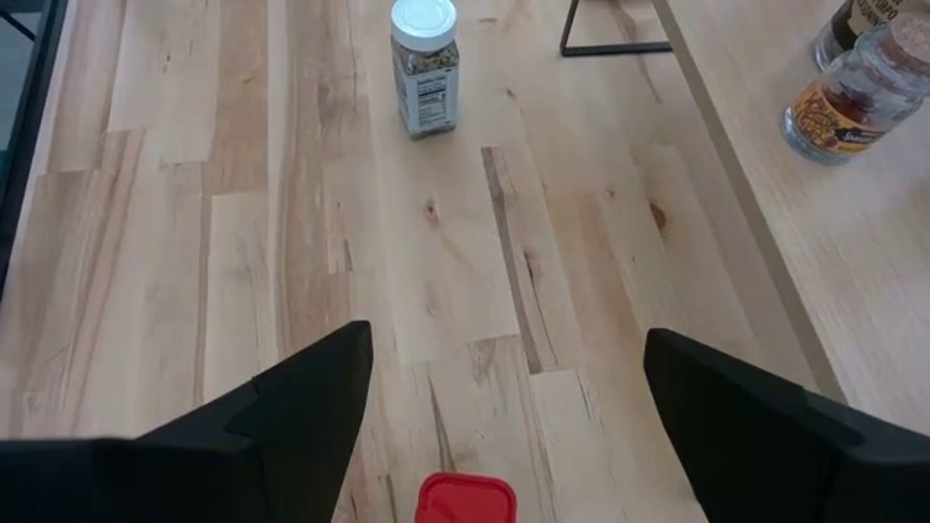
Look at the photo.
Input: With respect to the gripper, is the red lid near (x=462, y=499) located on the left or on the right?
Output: left
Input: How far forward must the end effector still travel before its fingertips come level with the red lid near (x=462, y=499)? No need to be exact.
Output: ~76 millimeters
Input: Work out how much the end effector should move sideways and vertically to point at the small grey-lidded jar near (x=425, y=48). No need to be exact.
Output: left: 39 millimeters and up: 81 millimeters
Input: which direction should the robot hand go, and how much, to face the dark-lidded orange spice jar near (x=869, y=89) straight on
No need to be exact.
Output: right: 163 millimeters and up: 56 millimeters
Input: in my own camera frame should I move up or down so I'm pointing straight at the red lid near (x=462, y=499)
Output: down
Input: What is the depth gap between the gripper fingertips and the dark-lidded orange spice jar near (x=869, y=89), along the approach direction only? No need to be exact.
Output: ~121 millimeters
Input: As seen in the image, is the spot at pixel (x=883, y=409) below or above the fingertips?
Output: below
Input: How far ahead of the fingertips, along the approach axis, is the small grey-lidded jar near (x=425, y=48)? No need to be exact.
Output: ~255 millimeters
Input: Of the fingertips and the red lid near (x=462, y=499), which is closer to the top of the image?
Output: the fingertips
